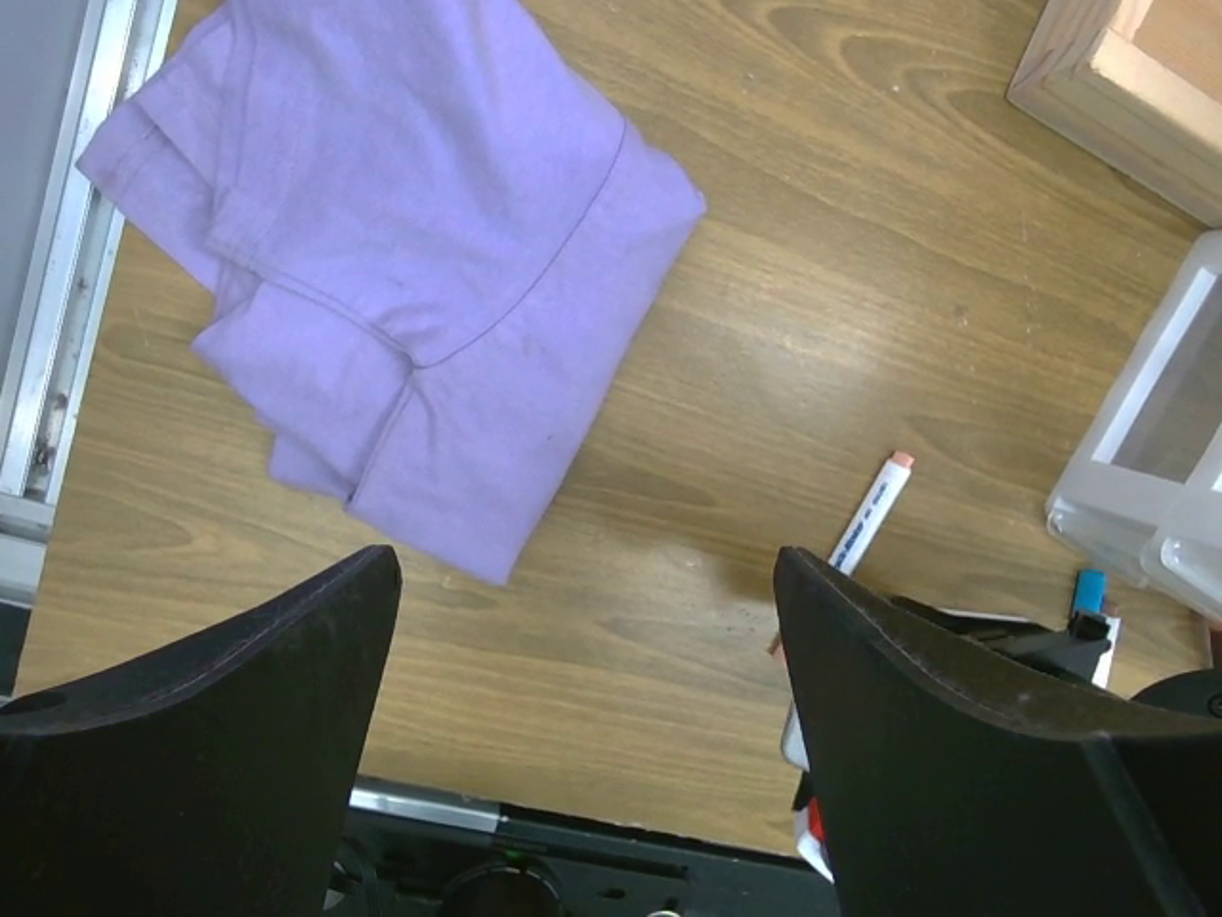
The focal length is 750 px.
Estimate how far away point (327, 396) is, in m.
0.295
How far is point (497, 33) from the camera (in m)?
0.263
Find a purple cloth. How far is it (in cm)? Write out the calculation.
Location: (434, 237)
Opposite edges: (132, 99), (621, 359)
Size in pixels = √((621 - 132)² + (359 - 99)²) = 554 px
Actual size ≈ 21.0 cm
Distance = focal length × actual size / size in pixels = 750 × 21.0 / 554 = 28.4 cm
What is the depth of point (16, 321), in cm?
31.3
